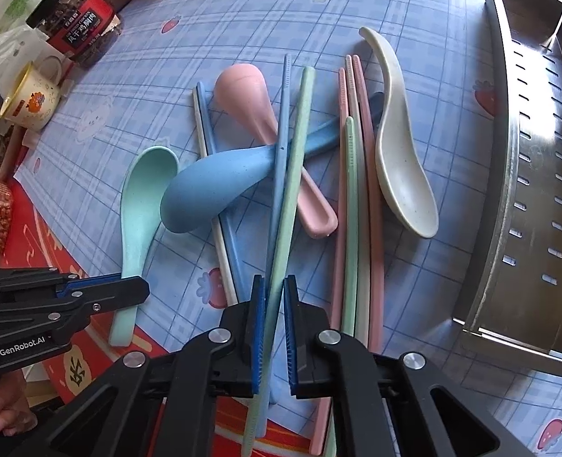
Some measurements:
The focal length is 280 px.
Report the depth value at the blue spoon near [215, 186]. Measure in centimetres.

13.9 cm

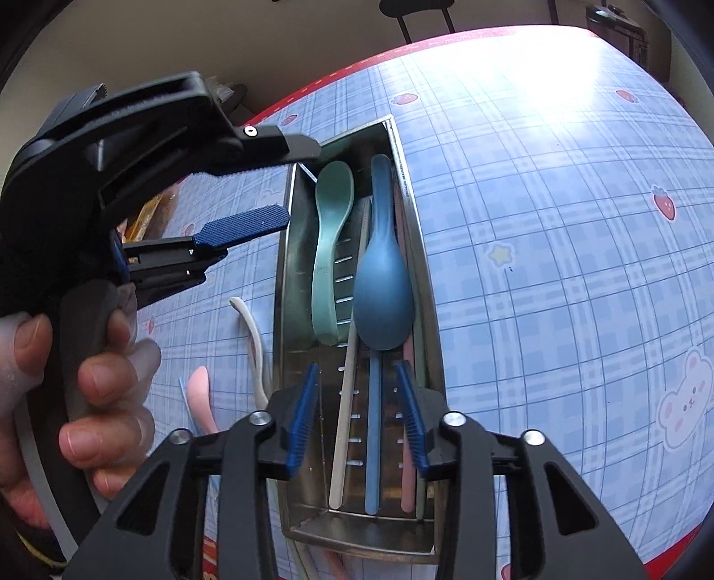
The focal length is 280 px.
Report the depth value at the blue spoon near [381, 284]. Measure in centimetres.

15.6 cm

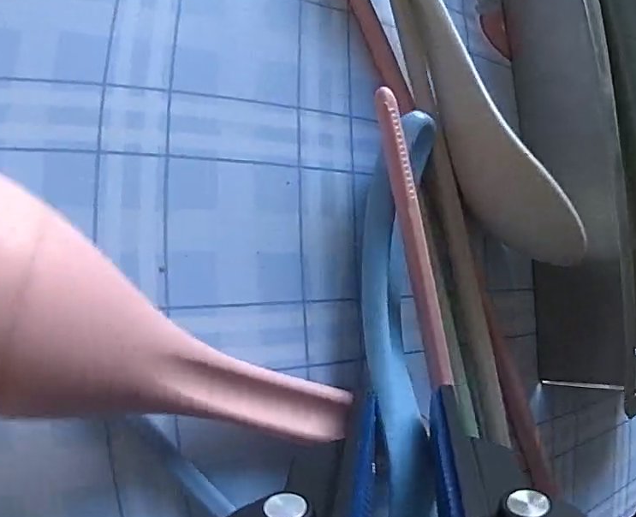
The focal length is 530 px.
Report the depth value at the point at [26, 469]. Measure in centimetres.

9.3 cm

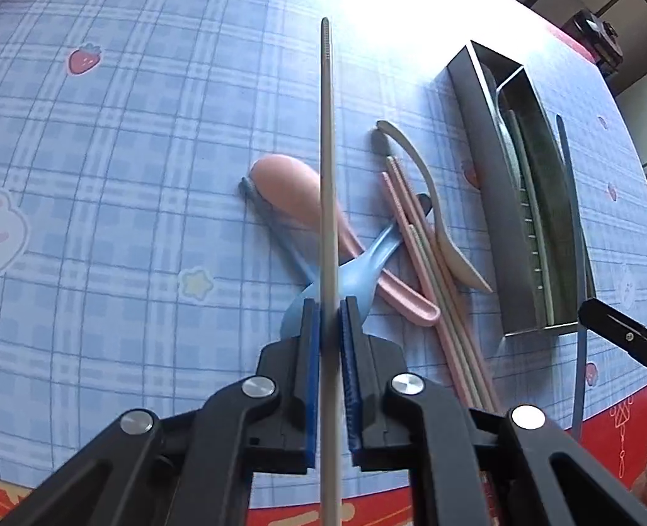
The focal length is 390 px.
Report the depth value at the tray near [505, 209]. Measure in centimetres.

27.5 cm

